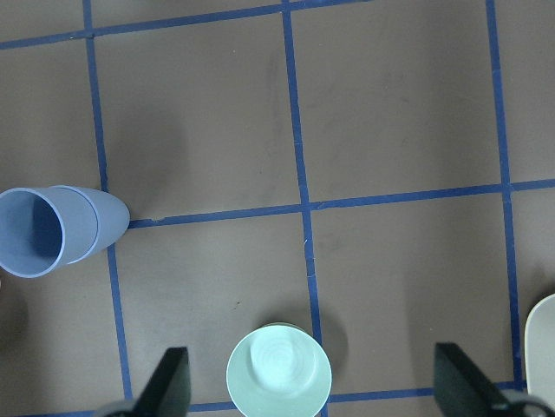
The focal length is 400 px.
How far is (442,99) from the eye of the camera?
473mm

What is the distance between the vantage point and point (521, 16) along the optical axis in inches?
18.23

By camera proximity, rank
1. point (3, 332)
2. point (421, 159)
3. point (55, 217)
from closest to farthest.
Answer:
point (55, 217)
point (421, 159)
point (3, 332)

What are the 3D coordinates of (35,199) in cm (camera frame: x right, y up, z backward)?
(-24.5, 0.9, -40.4)

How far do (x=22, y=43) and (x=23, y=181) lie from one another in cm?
17.0

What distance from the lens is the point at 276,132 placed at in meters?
0.485

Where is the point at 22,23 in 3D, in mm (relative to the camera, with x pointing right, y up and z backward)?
(-318, 229, -495)

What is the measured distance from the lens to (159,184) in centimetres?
49.6

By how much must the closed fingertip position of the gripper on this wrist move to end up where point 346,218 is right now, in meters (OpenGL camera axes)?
(0.069, 0.046, -0.326)

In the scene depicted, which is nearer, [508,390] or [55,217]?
[55,217]

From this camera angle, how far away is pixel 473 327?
485 millimetres

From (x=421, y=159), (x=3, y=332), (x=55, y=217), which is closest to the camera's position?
(x=55, y=217)

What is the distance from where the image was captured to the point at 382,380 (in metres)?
0.494

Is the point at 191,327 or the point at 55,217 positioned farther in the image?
the point at 191,327

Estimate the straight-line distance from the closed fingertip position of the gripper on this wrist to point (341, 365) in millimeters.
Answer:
367

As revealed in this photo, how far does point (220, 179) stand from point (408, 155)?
0.745ft

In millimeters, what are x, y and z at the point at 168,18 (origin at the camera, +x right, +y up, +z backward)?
(-133, 228, -485)

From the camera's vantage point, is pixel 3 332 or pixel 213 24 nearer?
pixel 213 24

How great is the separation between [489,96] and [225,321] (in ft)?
1.360

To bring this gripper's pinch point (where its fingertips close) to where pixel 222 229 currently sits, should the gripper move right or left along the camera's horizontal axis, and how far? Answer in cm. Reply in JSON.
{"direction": "left", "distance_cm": 8.2}

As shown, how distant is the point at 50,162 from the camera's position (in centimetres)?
50.2

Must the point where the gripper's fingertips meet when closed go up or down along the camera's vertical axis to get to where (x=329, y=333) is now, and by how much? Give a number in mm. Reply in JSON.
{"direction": "down", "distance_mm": 95}

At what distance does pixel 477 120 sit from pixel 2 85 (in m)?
0.581

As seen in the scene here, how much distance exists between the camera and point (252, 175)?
0.490 m

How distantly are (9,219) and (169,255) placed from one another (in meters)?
0.176

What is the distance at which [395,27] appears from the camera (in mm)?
471

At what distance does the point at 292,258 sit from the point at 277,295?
0.050 m
